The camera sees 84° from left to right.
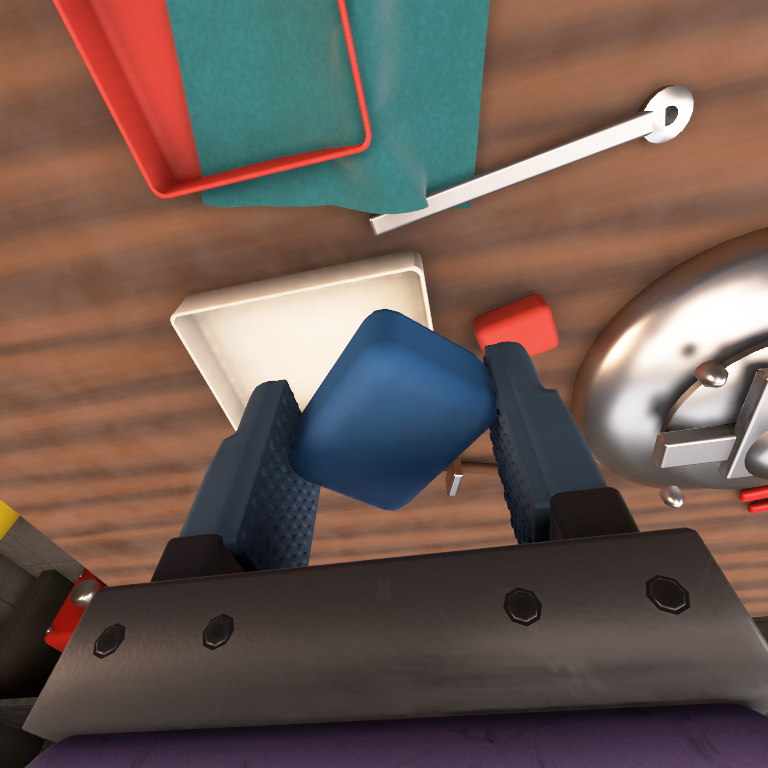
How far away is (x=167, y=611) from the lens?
66mm

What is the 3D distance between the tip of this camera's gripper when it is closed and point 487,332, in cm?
19.7

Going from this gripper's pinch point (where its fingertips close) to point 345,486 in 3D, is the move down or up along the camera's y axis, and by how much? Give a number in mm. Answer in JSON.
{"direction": "down", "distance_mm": 19}

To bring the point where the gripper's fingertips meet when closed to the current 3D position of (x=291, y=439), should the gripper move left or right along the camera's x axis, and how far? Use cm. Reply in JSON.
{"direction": "left", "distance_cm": 2.9}

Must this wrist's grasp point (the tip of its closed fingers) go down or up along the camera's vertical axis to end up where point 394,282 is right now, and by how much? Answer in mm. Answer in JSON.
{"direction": "up", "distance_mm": 82}

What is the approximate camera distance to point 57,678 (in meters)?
0.062

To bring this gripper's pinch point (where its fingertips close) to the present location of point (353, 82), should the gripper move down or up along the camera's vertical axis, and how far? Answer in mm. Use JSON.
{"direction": "up", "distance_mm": 161}

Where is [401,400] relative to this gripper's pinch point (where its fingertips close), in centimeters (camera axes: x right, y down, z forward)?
(0.1, -0.5, -3.6)

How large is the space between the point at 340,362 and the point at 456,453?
0.120 feet

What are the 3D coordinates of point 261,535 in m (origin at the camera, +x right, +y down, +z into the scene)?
(-0.026, 0.033, 0.093)

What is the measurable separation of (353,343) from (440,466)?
0.125 ft

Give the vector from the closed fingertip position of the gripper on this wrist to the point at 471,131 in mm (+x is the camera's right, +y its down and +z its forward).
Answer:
(48, -155, 118)

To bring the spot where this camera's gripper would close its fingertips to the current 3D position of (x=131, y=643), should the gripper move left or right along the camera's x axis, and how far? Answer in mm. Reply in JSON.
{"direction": "left", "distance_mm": 41}

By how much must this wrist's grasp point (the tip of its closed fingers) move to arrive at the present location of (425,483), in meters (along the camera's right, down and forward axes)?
(0.008, 0.018, -0.017)

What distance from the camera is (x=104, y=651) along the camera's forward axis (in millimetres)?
63

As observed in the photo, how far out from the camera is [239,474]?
96mm

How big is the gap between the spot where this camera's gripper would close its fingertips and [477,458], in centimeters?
32.1

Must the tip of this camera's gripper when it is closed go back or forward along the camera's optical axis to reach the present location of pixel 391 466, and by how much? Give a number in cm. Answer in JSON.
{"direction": "back", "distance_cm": 2.3}

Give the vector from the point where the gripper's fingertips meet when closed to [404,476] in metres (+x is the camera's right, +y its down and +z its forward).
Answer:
(0.002, 0.016, -0.020)

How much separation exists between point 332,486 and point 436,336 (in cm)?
4.8
